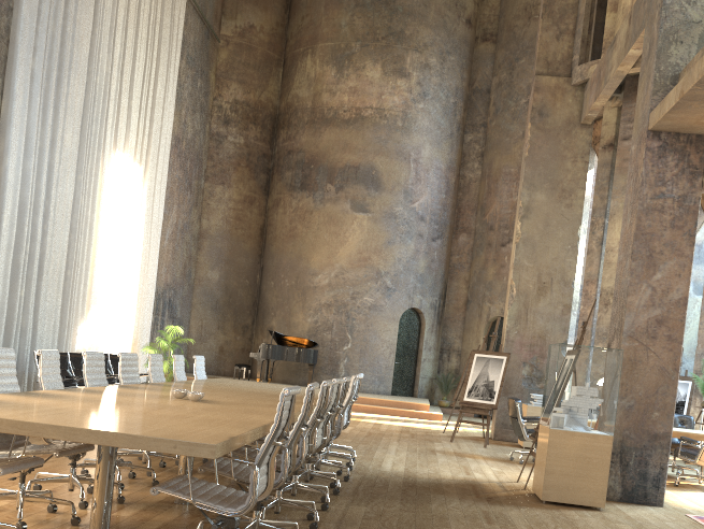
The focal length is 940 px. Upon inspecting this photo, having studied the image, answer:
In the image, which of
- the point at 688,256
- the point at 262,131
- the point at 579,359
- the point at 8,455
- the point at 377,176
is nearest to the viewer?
the point at 8,455

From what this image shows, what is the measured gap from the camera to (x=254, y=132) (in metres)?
25.4

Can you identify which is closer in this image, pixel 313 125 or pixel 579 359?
pixel 313 125

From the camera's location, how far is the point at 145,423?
4595 mm

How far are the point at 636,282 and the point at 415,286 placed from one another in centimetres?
1429

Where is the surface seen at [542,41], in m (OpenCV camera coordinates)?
(3.33, -3.89, 17.53)

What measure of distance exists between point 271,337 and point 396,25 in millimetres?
8361

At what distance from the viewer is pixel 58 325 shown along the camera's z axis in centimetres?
1501

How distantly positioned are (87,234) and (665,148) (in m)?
9.56

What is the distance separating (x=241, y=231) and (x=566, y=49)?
10.5m

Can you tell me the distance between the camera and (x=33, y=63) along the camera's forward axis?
44.1ft

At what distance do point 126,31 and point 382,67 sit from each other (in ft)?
28.1

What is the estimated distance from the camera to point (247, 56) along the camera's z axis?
82.8ft

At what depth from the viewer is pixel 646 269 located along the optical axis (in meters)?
10.0

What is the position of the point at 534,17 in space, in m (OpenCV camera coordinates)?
(4.51, -6.06, 24.77)

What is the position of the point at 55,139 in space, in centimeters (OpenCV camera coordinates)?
(-444, -186, 1421)

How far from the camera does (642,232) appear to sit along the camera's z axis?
10.1 m

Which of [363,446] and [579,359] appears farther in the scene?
[579,359]

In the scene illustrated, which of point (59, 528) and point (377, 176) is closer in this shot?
point (59, 528)

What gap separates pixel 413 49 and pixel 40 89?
12727 mm

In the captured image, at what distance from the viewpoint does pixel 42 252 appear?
1403 cm

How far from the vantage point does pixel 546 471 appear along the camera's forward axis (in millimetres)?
8990

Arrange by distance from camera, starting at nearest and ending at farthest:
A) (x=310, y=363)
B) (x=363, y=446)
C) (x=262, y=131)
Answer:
(x=363, y=446), (x=310, y=363), (x=262, y=131)
